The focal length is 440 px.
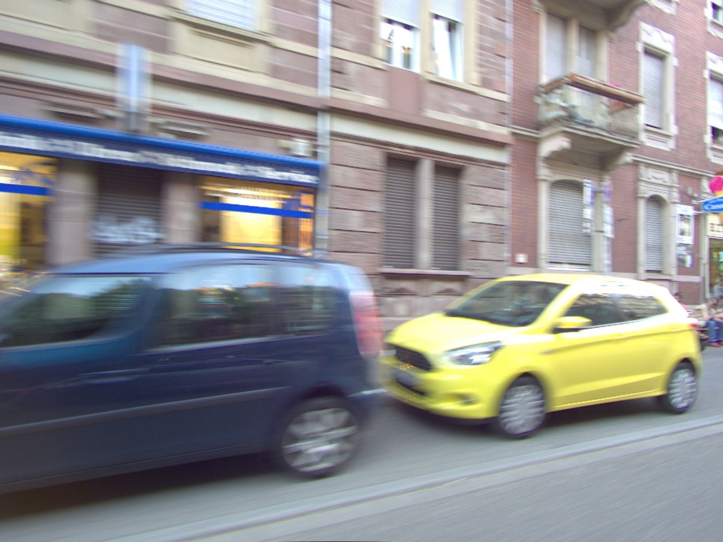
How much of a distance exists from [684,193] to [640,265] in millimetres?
2550

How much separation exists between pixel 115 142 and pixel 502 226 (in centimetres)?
717

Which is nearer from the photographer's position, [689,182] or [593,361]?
[593,361]

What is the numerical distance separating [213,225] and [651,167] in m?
12.4

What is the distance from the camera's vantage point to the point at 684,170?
42.0ft

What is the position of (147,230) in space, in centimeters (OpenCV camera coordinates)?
(-313, -57, 635)

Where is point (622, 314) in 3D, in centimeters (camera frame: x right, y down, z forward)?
(330, 53, 584)

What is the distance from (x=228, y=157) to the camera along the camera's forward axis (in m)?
6.54

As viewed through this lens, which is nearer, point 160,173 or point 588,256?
point 160,173

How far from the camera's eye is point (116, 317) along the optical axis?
8.96 ft

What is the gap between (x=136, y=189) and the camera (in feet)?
20.6

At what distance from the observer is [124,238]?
617cm

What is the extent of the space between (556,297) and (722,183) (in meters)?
10.9

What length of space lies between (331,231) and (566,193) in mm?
6426

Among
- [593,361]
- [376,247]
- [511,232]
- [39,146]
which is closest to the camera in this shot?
[593,361]

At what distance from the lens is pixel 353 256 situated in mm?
7585

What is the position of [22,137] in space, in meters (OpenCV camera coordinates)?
(-4.27, -1.62, 5.40)

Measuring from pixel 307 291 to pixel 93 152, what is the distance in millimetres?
3696

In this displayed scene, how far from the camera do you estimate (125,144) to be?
590cm

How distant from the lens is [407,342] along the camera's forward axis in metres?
4.46

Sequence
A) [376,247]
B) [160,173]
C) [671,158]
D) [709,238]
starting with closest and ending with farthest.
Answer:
[160,173]
[376,247]
[671,158]
[709,238]

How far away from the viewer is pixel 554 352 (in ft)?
14.6

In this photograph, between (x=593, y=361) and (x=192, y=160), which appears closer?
(x=593, y=361)
